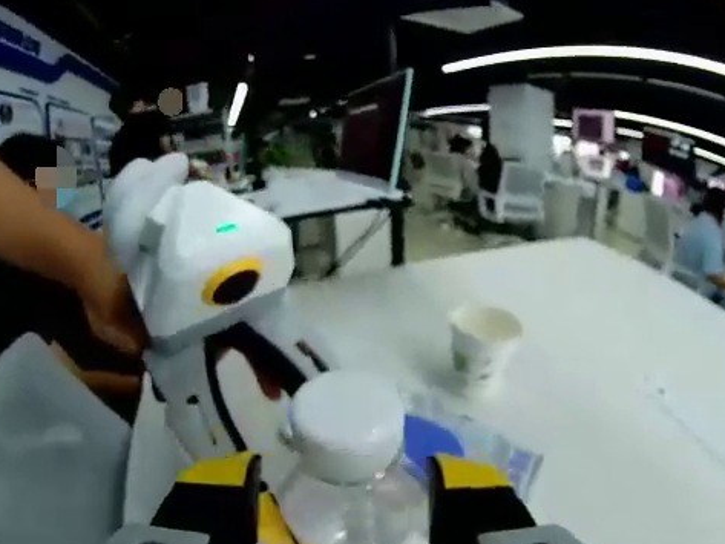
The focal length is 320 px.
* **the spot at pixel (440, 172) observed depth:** 147.2 inches
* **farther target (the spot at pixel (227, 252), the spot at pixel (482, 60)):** the spot at pixel (482, 60)
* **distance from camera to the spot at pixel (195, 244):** 4.1 inches
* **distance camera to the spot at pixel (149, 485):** 7.7 inches
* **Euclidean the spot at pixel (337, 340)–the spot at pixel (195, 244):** 12.9 inches
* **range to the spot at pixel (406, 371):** 13.9 inches
